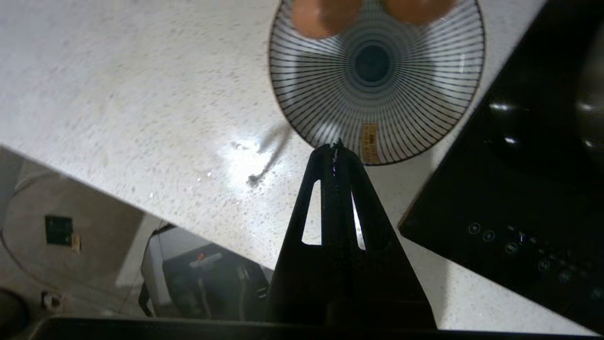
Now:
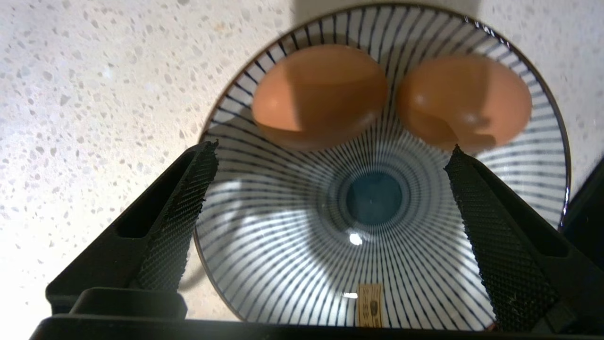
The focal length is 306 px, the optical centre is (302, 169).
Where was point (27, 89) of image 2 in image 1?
out of view
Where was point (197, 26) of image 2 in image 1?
out of view
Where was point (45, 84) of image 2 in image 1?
out of view
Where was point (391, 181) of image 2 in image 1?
[384, 51]
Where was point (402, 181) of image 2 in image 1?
[391, 52]
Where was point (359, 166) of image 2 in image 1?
[365, 41]
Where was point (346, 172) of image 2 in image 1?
[357, 45]
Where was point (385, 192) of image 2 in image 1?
[380, 59]
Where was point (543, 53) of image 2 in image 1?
out of view
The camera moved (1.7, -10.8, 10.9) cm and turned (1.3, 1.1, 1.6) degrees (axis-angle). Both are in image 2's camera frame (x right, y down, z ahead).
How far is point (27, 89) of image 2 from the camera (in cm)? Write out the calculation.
Match in image 1: out of view, so can't triangulate
Depth ~ 15.6 cm
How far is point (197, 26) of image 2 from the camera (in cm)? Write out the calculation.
Match in image 1: out of view, so can't triangulate
Depth ~ 15.3 cm
